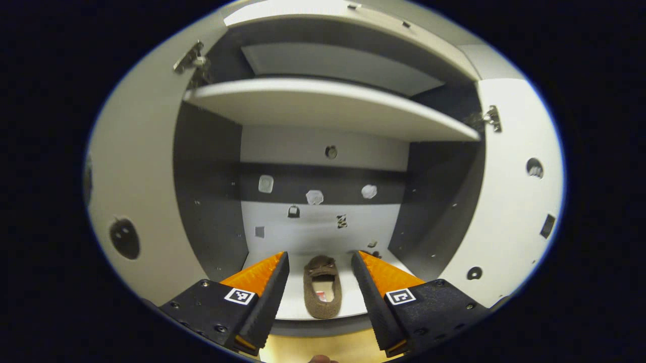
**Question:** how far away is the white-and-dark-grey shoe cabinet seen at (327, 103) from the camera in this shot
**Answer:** 18.0 cm.

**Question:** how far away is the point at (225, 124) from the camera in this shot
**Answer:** 25.4 cm.

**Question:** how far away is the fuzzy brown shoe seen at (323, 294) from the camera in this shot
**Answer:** 25.5 cm.

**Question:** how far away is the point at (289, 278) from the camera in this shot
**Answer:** 34.2 cm.

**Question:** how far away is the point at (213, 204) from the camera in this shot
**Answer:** 23.3 cm.

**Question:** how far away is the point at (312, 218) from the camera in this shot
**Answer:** 43.4 cm.

